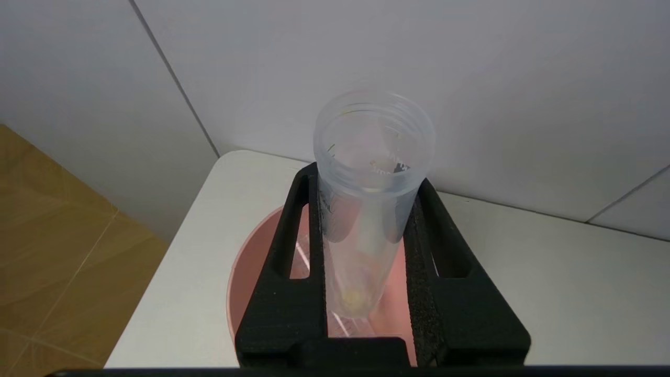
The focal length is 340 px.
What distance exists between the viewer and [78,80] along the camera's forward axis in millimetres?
341

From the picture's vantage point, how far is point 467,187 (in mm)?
331

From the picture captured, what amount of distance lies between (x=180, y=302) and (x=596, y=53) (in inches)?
14.07

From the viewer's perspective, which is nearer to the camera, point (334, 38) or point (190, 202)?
point (334, 38)

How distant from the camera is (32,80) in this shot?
0.366m

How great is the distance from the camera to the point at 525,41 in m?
0.192

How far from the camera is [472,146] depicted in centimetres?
27.8

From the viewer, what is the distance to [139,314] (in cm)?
30.1

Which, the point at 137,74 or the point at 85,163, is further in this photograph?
the point at 85,163

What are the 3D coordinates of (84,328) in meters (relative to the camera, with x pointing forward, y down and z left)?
(1.026, 0.437, 0.758)

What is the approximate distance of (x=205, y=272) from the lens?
1.043ft

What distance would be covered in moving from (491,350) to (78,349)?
130.3cm

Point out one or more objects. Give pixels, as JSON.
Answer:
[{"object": "pink bowl", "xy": [252, 273]}]

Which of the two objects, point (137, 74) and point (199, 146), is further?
point (199, 146)

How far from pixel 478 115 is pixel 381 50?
0.089 m

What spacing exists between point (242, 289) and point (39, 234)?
1.370 m

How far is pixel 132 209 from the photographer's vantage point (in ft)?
2.532

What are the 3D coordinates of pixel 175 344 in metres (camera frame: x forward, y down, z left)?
(0.288, 0.137, 0.134)
